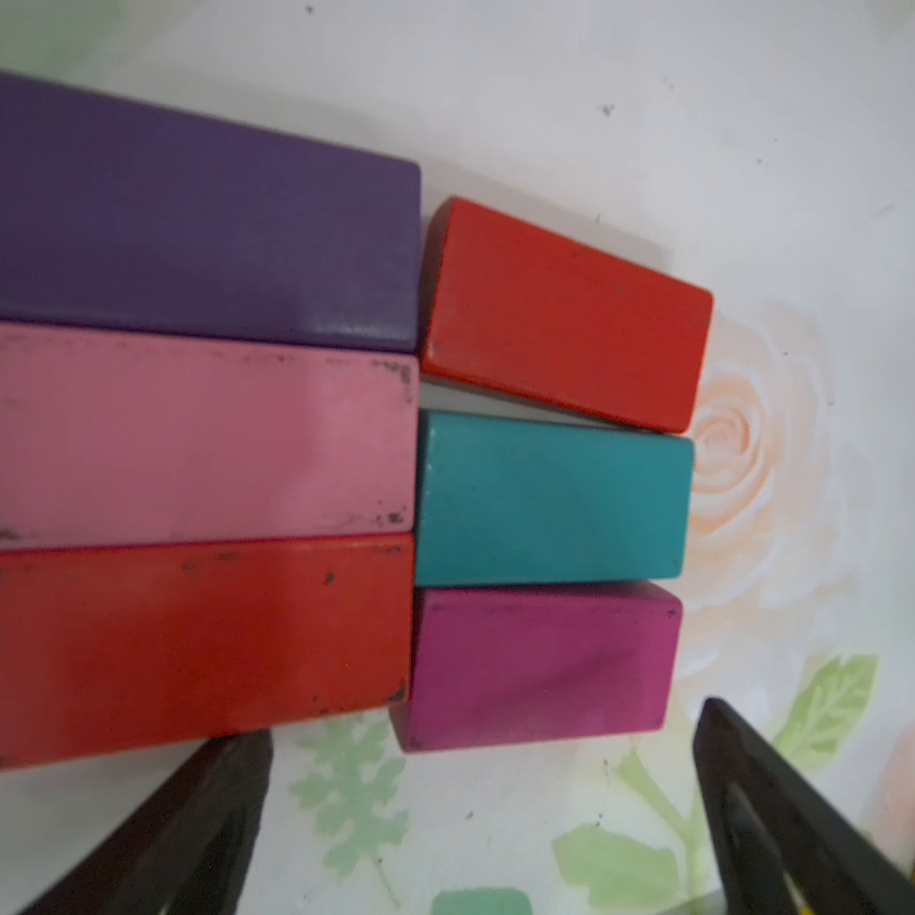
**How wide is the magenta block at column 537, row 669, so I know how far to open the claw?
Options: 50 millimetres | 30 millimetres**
30 millimetres

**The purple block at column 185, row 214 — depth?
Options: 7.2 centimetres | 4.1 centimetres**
7.2 centimetres

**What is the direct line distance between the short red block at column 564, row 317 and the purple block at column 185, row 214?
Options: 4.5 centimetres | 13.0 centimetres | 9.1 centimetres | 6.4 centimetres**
6.4 centimetres

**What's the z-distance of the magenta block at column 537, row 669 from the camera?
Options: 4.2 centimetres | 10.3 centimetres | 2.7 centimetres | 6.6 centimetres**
10.3 centimetres

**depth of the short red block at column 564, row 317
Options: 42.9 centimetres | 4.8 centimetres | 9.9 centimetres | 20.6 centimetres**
9.9 centimetres

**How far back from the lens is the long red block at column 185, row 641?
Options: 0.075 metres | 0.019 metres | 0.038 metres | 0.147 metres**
0.075 metres

